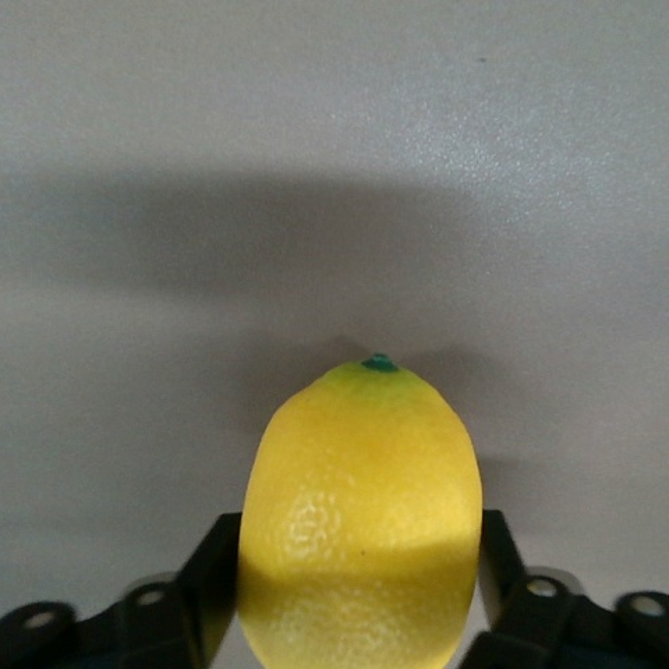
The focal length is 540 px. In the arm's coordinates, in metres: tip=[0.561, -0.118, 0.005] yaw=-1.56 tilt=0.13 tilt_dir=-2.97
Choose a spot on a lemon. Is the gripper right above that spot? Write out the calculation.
Lemon: at (361, 514)
Going straight down, the gripper lands at: (361, 532)
Gap right in the picture ~ 0.002 m
Gap up in the picture ~ 0.031 m
Picture right, in the arm's axes = (cos(yaw), sin(yaw)) = (cos(-1.56), sin(-1.56)) = (0.011, -1.000)
Picture up, in the arm's axes = (-sin(yaw), cos(yaw)) = (1.000, 0.011)
Move = gap right * picture right + gap up * picture up = 0.002 * (0.011, -1.000) + 0.031 * (1.000, 0.011) = (0.031, -0.002) m
Goal = tip + move = (0.561, -0.118) + (0.031, -0.002) = (0.592, -0.120) m
Distance to move = sqrt(0.031**2 + (-0.002)**2) = 0.031 m
Lined up (within 0.02 m)? 0.031 >= 0.02, so no
